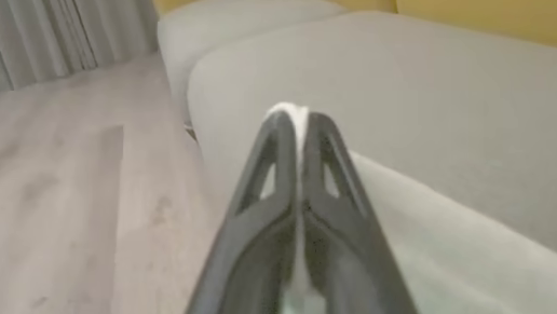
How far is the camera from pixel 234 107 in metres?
0.891

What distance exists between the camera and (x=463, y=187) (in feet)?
1.564

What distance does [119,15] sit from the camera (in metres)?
3.205

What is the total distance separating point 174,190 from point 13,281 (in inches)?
16.73

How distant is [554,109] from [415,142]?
0.158m

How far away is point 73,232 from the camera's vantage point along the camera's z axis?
1361 millimetres

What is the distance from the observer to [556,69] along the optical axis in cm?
67.6

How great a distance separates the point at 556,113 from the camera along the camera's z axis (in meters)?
0.551

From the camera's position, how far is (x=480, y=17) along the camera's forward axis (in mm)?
1052

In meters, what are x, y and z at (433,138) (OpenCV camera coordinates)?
(0.167, -0.020, 0.564)

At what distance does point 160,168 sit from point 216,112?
0.692 metres

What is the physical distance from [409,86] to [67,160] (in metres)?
1.448

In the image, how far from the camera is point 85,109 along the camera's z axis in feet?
7.904

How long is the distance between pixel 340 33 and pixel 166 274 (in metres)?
0.612

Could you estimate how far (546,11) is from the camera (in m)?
0.858

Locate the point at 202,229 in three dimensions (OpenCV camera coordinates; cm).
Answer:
(-16.9, 15.9, 122.6)

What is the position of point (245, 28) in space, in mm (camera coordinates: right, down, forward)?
(-90, -359, 1445)

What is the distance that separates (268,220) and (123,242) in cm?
124.1
